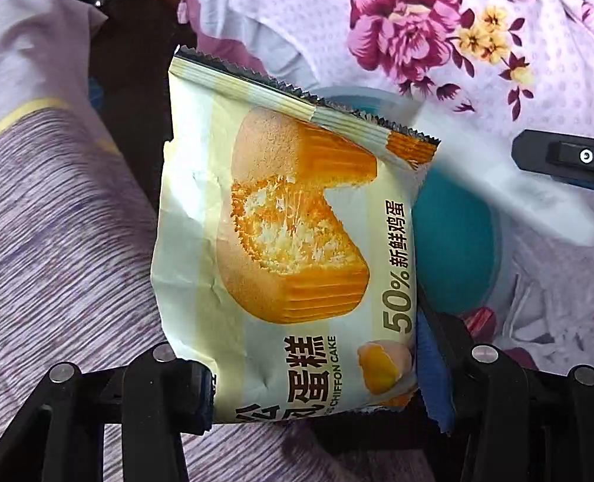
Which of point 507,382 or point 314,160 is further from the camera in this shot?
point 314,160

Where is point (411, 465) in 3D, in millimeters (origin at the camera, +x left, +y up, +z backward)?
(-82, -175, -228)

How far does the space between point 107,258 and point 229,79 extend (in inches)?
4.40

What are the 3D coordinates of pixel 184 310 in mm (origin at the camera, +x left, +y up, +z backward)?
(29, -18, -89)

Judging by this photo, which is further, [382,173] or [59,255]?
[59,255]

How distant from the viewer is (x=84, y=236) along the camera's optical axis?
0.525 ft

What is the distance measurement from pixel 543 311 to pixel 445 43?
11.45 inches

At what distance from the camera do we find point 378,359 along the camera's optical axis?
3.72 inches

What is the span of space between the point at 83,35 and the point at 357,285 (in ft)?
1.276

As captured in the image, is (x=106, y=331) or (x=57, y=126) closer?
(x=106, y=331)

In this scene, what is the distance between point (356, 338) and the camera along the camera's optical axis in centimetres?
9.4

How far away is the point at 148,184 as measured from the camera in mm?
783

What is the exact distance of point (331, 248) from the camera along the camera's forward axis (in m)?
0.095

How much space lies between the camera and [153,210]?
0.275 meters

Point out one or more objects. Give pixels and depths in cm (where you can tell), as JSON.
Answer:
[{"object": "blurred box", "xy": [527, 190]}, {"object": "bin", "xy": [456, 249], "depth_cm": 33.2}, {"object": "chiffon cake wrapper", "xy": [292, 238], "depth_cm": 9.4}]

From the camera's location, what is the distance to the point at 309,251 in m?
0.094

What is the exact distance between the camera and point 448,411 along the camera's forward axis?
7.0 cm

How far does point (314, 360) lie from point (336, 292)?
1.9cm
